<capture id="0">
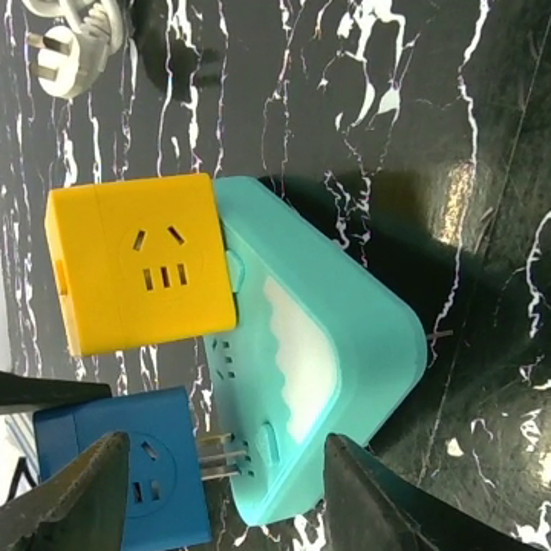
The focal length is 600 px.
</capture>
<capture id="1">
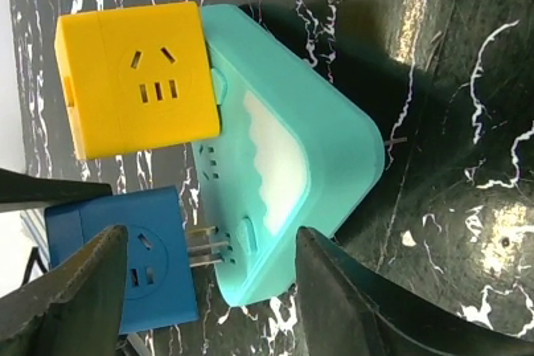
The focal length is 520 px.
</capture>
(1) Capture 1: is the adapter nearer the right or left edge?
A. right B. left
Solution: B.
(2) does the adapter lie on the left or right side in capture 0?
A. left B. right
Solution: A.
